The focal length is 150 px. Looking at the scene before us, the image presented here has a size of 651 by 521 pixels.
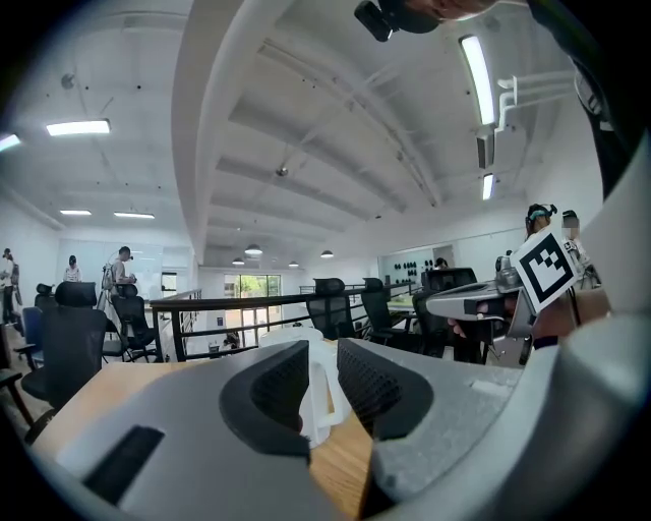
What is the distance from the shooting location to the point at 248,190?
3236mm

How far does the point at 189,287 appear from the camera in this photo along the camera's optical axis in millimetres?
3189

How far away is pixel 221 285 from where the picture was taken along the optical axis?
14.865ft

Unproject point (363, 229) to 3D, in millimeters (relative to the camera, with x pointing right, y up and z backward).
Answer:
(1293, 1182, -5334)

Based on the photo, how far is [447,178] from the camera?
278.0 centimetres

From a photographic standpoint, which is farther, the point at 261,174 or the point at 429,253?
the point at 429,253

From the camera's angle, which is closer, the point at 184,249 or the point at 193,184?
the point at 193,184

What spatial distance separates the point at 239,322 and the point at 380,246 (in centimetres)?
599.8

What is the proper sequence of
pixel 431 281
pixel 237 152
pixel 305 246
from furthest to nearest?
pixel 305 246 > pixel 237 152 > pixel 431 281

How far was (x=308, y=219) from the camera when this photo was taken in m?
4.85

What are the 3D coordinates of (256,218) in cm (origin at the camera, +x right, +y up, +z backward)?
(-210.7, 132.7, -427.0)

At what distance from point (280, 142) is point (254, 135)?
0.43 meters

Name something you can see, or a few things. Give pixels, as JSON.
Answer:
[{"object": "kettle", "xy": [315, 407]}]

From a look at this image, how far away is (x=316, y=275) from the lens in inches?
225.35

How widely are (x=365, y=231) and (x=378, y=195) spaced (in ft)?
5.87

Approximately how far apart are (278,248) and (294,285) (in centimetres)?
152.1

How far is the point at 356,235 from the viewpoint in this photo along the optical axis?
5.47 meters

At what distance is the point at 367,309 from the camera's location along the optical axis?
1523 mm
